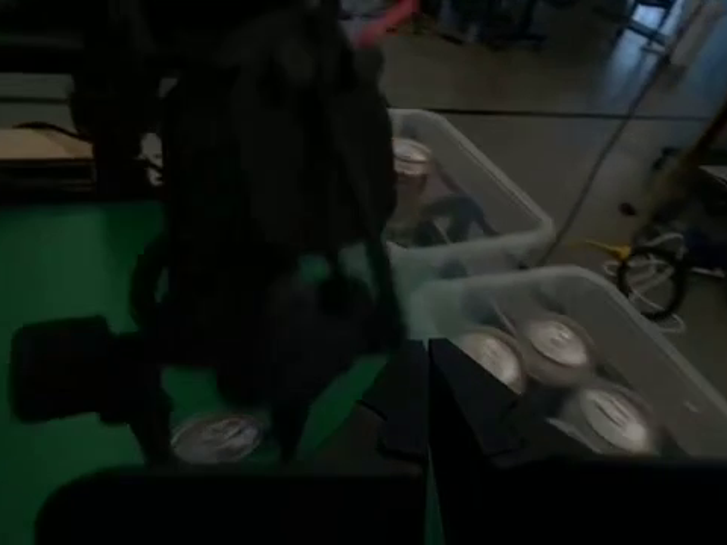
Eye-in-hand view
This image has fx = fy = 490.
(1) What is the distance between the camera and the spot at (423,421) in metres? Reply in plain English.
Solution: The spot at (423,421) has a depth from the camera of 0.07m.
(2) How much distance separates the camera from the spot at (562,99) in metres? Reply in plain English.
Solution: The distance between the lens and the spot at (562,99) is 3.56m.
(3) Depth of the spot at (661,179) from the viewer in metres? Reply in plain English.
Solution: Looking through the camera, the spot at (661,179) is about 2.87m away.
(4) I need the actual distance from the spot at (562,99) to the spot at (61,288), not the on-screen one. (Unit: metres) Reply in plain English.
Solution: Going straight from the spot at (562,99) to the spot at (61,288) covers 3.75m.
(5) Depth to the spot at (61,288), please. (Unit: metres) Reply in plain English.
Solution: From the viewpoint of this photo, the spot at (61,288) is 0.49m away.
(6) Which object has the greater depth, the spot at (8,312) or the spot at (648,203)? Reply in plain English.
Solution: Between the spot at (8,312) and the spot at (648,203), the object deeper in the scene is the spot at (648,203).
